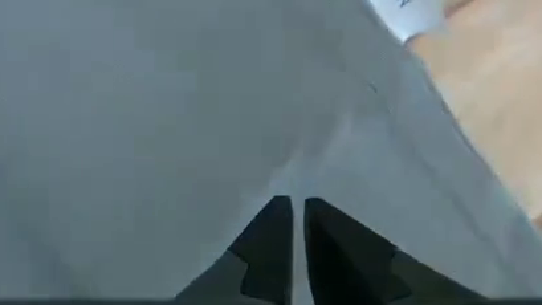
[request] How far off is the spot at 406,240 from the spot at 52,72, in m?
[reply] Approximately 0.108 metres
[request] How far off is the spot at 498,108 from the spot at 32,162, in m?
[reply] Approximately 0.137 metres
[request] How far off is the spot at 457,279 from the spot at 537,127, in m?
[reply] Approximately 0.055 metres
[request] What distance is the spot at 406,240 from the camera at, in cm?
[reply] Approximately 12.4 centimetres
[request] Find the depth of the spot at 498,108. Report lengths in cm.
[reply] Approximately 13.6 centimetres
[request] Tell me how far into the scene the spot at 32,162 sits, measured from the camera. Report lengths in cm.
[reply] Approximately 11.0 centimetres
